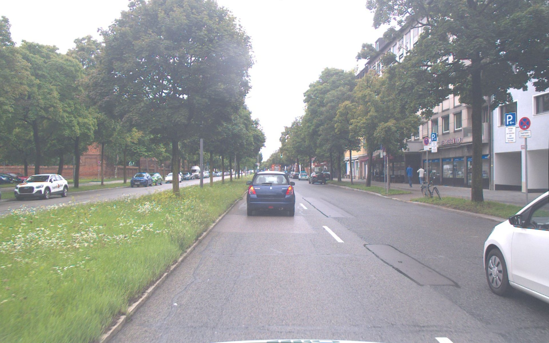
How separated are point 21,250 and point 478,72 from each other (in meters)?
17.9

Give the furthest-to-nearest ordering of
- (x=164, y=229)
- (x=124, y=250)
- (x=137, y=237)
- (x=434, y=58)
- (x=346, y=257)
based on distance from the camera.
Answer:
(x=434, y=58)
(x=164, y=229)
(x=346, y=257)
(x=137, y=237)
(x=124, y=250)

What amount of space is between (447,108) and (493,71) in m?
20.5

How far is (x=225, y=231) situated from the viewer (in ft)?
38.3

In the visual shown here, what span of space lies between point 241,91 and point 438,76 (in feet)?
27.0

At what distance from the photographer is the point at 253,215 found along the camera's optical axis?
15.5 metres

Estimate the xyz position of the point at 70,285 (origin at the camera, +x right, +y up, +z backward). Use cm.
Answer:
(-220, -118, -488)

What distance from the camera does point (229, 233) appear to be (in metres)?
11.3

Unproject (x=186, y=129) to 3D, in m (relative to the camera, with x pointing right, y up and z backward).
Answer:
(-4.10, 1.64, -20.56)

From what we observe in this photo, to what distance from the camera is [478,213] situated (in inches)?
662

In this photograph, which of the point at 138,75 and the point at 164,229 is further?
the point at 138,75

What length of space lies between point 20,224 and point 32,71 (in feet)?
83.2

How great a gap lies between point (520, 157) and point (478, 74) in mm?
14233

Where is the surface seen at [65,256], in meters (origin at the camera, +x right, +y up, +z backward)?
(-2.74, -1.07, -5.91)

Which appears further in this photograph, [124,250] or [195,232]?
[195,232]

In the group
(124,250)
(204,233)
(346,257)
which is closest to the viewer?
(124,250)

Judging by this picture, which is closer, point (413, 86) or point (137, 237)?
point (137, 237)

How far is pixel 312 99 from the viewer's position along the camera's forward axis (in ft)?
177

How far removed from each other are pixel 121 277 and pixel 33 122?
35.8 m

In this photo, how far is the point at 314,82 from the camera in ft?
186

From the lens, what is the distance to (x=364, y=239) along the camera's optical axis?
1053 cm

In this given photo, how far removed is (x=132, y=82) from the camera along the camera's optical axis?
59.9 ft

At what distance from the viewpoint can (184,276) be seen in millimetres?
6705
